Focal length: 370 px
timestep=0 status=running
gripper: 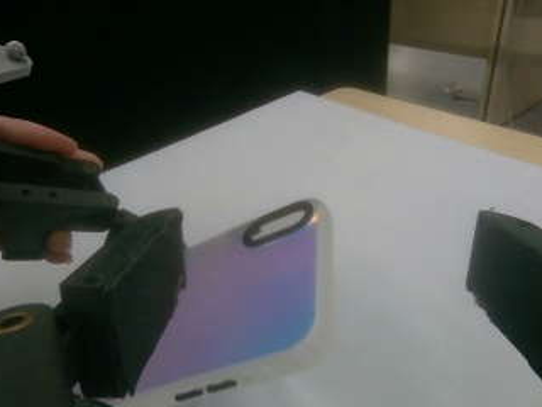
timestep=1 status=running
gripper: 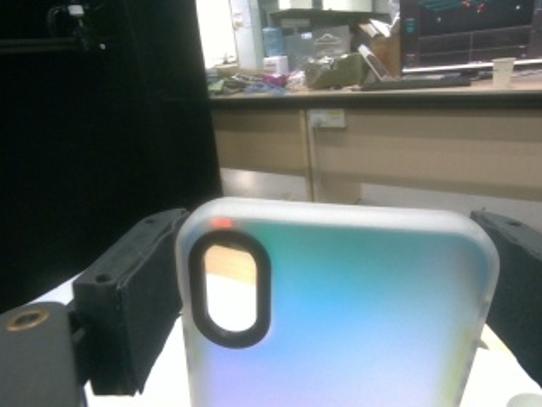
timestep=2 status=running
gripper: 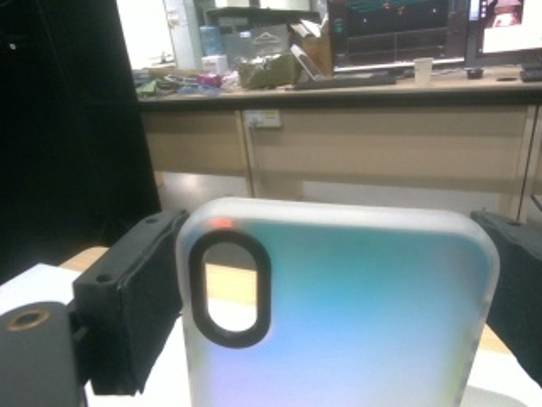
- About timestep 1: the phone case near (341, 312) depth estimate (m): 0.08
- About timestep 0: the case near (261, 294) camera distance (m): 0.13
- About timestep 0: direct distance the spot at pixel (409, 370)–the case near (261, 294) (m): 0.13
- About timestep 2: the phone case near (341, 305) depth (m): 0.08
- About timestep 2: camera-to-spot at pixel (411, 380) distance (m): 0.08
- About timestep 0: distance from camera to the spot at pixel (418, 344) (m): 0.22
